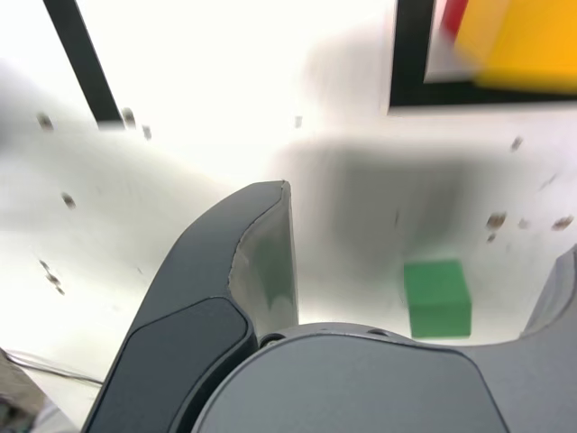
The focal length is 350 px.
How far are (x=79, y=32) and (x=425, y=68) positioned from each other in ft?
0.64

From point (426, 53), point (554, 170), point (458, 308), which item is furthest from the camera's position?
point (458, 308)

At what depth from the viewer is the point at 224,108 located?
0.21 meters

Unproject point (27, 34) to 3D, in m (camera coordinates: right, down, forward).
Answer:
(-0.153, -0.108, 0.206)

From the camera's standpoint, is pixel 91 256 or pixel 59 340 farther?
pixel 59 340

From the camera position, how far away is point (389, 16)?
0.566 feet

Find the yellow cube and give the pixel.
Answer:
[527,41]

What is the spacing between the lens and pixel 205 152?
0.23 meters

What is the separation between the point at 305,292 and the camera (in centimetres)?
30.2

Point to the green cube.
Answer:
(436, 298)

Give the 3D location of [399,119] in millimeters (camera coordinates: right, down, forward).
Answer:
(66, -56, 202)

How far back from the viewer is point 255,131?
0.723 feet

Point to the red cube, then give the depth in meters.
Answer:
(453, 13), 0.168 meters

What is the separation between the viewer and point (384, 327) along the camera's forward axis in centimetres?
31.4

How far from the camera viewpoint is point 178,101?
0.22 meters

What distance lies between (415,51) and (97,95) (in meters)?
0.19

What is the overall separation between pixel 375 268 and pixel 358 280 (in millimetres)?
19

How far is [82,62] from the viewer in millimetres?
211

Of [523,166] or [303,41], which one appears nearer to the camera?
[303,41]

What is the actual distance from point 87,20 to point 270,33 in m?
0.10
